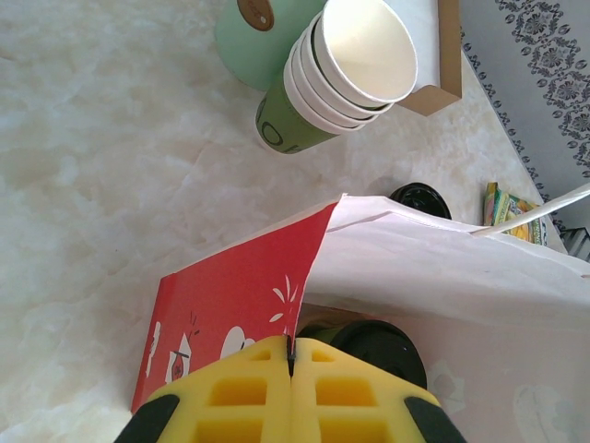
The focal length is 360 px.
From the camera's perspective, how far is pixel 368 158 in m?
0.452

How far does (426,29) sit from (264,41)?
0.308 metres

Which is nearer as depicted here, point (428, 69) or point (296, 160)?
point (296, 160)

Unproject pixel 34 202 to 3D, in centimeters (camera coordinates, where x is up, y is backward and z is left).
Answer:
(1.7, -28.2, 20.0)

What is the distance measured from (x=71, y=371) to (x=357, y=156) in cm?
36.0

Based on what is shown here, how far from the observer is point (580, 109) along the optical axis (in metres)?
0.584

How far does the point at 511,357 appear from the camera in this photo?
232mm

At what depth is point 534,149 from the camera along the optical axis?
66.5cm

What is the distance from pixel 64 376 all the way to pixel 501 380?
312mm

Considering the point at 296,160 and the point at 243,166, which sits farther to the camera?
the point at 296,160

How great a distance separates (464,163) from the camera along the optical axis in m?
0.539

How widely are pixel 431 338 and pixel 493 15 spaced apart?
59.4 centimetres

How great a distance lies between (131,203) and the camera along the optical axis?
0.315 m

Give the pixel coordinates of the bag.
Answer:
[241, 286]

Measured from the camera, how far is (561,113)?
1.986 ft

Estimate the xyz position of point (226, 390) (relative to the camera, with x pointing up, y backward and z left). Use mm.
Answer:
(-33, -72, 12)

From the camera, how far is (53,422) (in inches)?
10.43

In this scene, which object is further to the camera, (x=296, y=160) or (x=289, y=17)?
(x=296, y=160)
